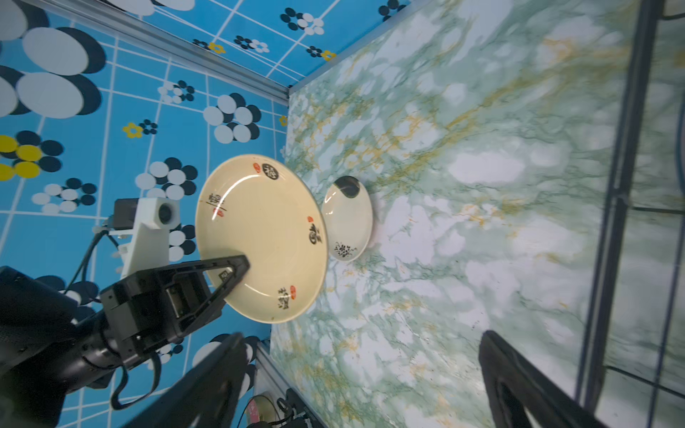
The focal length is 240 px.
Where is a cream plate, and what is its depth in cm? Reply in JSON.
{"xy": [258, 216], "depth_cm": 24.3}
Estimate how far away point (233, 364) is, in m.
0.08
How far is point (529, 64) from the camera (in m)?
0.26
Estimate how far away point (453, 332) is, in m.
0.30
